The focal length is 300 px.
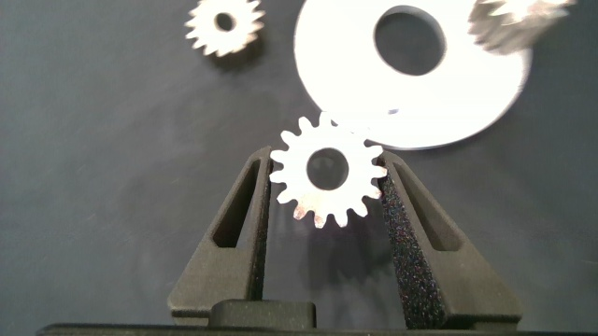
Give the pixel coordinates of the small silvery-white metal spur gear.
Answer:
(326, 170)

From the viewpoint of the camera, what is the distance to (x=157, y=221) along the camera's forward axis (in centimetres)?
18.0

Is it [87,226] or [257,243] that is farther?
[87,226]

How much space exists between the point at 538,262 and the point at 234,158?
0.187 metres

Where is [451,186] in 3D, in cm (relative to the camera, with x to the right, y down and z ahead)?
(9.1, 1.1, 18.0)

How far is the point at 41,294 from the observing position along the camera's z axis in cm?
17.4

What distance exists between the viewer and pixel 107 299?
17.2 centimetres

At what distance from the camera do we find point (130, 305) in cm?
17.1

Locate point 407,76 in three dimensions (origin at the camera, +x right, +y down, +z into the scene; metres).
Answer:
(0.067, -0.056, 0.185)

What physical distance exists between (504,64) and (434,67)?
4.0cm

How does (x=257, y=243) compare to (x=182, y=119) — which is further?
(x=182, y=119)

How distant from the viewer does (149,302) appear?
17.1 centimetres

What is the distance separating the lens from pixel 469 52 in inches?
7.29

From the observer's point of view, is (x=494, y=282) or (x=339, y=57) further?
(x=339, y=57)

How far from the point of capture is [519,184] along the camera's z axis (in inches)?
7.03

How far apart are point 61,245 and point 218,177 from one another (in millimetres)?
101

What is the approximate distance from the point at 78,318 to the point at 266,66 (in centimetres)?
18.6

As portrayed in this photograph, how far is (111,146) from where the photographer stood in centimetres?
18.9
